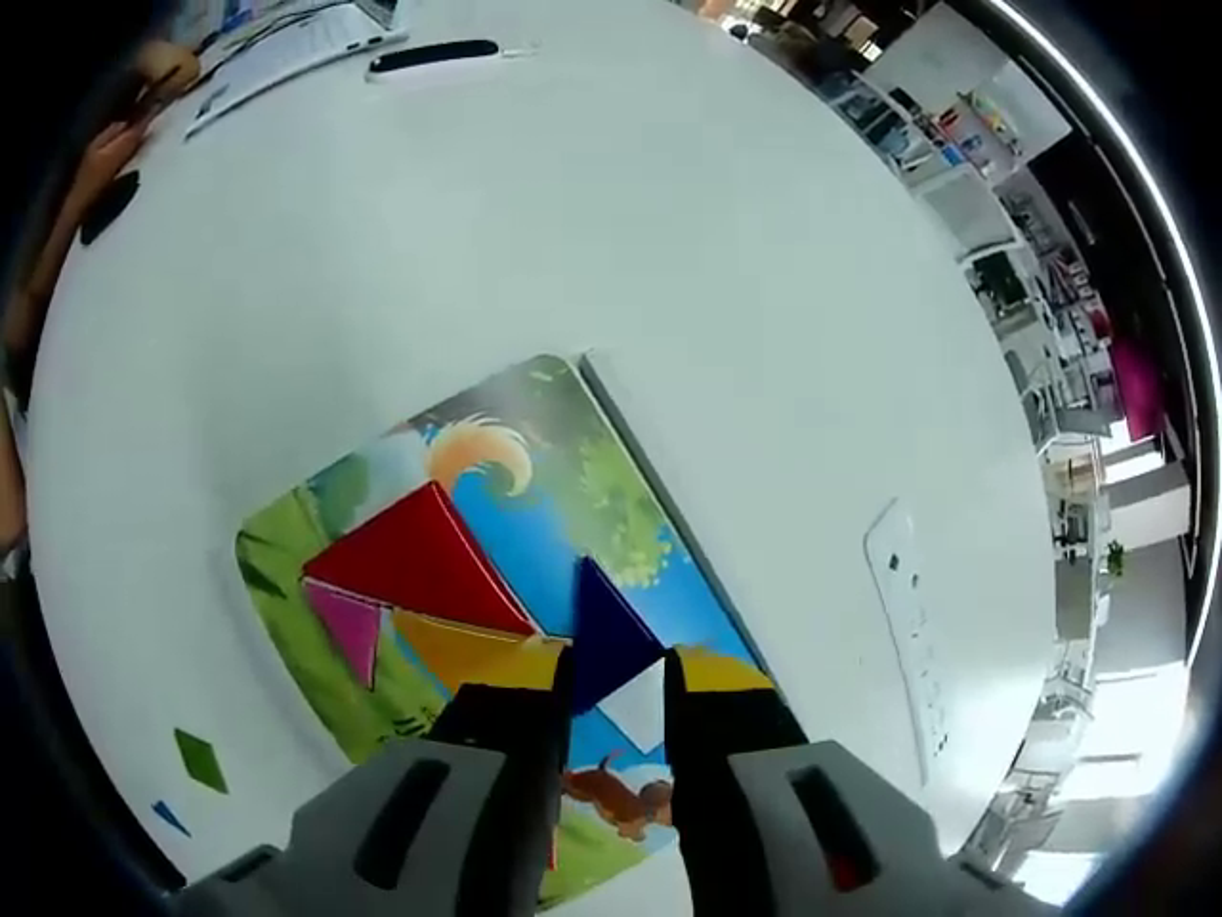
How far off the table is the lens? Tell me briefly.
The camera is 15.8 centimetres above the table.
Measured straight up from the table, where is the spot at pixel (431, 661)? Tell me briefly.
Relative to the table, the height of the spot at pixel (431, 661) is 2.3 centimetres.
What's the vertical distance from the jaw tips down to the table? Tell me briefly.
The tool tip's height over the table is 3.1 centimetres.
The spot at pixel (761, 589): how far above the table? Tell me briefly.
Measured up from the table, the spot at pixel (761, 589) is at 0.0 centimetres.
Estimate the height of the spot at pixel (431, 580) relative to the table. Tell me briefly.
The spot at pixel (431, 580) is 2.2 centimetres above the table.
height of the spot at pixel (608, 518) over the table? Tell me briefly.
Measured up from the table, the spot at pixel (608, 518) is at 2.3 centimetres.
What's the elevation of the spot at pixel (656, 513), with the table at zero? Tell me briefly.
The spot at pixel (656, 513) is 2.4 centimetres above the table.
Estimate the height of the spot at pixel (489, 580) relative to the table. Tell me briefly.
Measured up from the table, the spot at pixel (489, 580) is at 2.3 centimetres.
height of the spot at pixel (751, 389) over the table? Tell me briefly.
Measured up from the table, the spot at pixel (751, 389) is at 0.0 centimetres.
